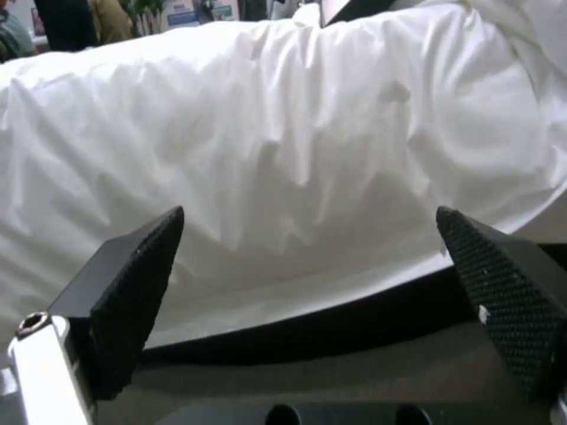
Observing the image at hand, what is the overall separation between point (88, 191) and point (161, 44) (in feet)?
0.486

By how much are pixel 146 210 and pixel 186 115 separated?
0.091 metres

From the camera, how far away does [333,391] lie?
41.6 cm

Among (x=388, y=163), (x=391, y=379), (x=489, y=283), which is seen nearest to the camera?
(x=489, y=283)

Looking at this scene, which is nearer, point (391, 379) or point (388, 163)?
point (388, 163)

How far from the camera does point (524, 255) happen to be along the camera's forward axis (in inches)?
3.33

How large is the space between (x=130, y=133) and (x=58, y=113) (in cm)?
8.6

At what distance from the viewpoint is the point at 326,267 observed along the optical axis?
0.987ft

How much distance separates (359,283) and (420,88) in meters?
0.160

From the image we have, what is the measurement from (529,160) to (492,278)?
0.244 metres

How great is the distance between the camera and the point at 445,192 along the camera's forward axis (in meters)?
0.275

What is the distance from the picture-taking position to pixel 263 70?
0.300 m

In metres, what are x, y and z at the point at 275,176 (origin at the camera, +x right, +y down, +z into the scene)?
(-0.009, -0.026, 0.285)

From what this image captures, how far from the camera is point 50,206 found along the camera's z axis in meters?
0.324

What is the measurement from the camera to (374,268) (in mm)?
295

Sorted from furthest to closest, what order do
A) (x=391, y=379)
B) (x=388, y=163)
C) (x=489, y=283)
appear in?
(x=391, y=379) → (x=388, y=163) → (x=489, y=283)

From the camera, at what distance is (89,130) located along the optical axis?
0.313m

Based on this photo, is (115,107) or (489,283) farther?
(115,107)

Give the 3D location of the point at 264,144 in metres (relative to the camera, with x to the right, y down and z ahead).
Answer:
(-0.020, -0.049, 0.288)

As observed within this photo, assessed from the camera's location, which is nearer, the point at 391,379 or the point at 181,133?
the point at 181,133

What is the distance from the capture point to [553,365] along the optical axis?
2.95 inches

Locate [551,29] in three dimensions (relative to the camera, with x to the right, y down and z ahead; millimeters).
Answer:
(259, -131, 277)

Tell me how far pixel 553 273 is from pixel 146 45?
14.70 inches
